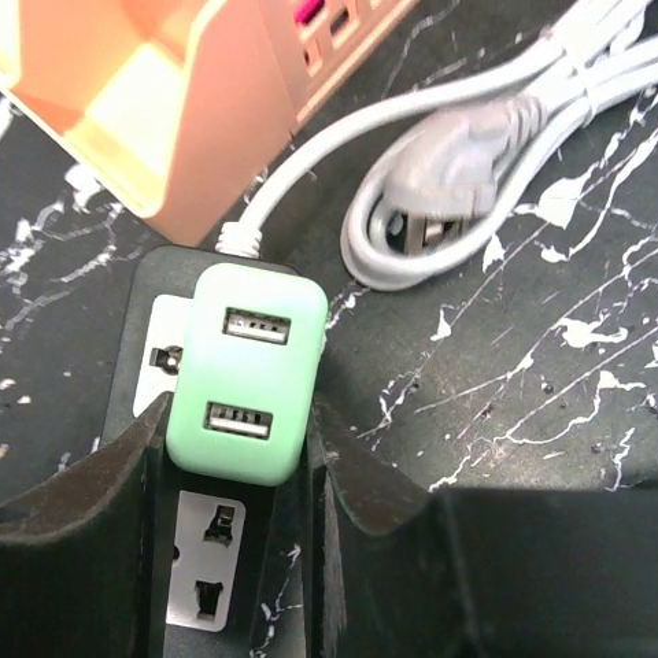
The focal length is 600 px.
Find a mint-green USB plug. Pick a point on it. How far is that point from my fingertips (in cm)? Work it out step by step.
Where the fingertips would meet: at (241, 405), depth ≈ 14.9 cm
Mint-green USB plug: at (252, 346), depth ≈ 12.1 cm
Forward = object depth - fingertip depth = 12.1 - 14.9 = -2.8 cm
Right of the fingertips ≈ 0.4 cm
Down from the fingertips ≈ -1.5 cm
Total distance = √(forward² + right² + down²) = √((-2.8)² + 0.4² + (-1.5)²) = 3.2 cm
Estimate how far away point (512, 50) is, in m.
0.226
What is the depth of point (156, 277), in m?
0.176
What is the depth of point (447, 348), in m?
0.216
